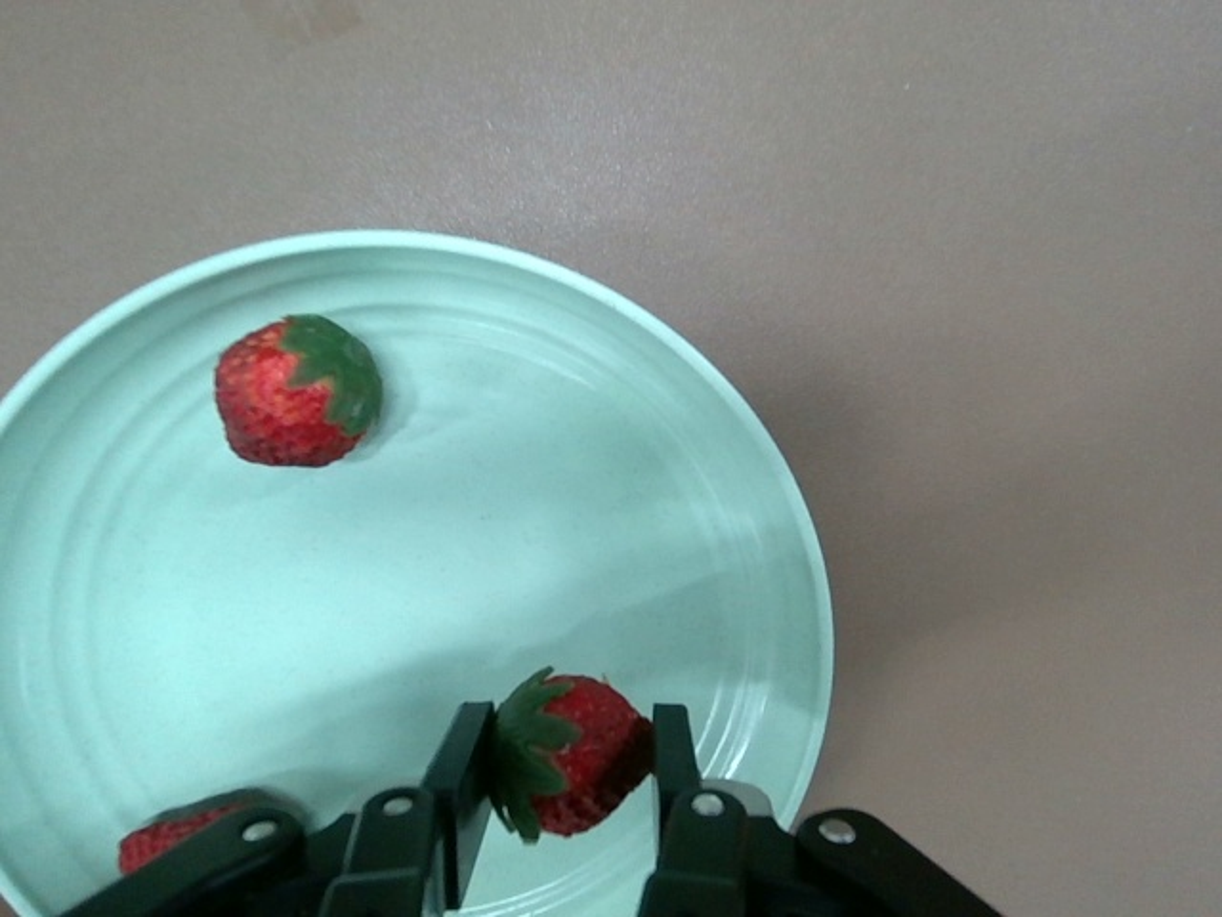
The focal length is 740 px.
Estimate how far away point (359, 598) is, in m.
0.183
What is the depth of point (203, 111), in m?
0.166
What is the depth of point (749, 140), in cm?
17.8
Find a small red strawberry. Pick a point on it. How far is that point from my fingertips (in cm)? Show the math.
Where the fingertips would meet: at (570, 746), depth ≈ 16.4 cm
Small red strawberry: at (298, 383), depth ≈ 14.5 cm
Forward = object depth − fingertip depth = 14.5 − 16.4 = -1.9 cm
Right of the fingertips ≈ -5.2 cm
Down from the fingertips ≈ -7.9 cm
Distance = √(forward² + right² + down²) = √((-1.9)² + (-5.2)² + (-7.9)²) = 9.6 cm
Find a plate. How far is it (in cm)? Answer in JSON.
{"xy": [566, 497], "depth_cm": 18.3}
